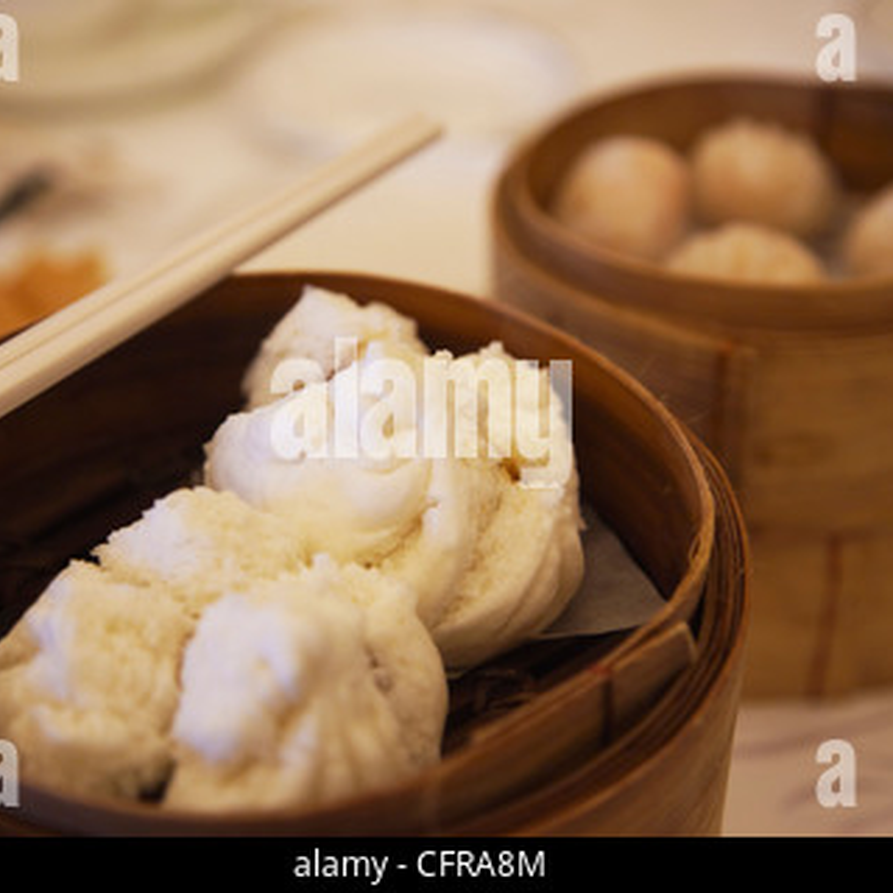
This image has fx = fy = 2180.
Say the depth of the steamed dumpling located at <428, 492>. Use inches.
16.3
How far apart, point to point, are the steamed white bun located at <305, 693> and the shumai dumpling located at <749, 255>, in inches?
9.1
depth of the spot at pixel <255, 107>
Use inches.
30.4
